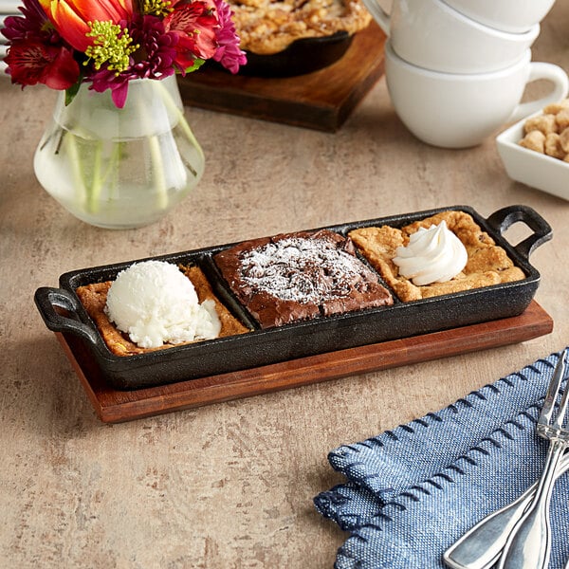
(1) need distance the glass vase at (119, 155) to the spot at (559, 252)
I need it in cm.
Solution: 35.4cm.
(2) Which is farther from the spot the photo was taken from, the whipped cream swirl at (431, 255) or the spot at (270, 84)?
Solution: The spot at (270, 84).
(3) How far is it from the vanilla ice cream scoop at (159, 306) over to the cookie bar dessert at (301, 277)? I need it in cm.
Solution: 10.1cm.
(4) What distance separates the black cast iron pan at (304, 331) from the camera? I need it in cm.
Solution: 92.6cm.
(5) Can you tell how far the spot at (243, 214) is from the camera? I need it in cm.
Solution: 116.2cm.
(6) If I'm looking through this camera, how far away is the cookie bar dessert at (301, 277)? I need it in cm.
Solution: 95.8cm.
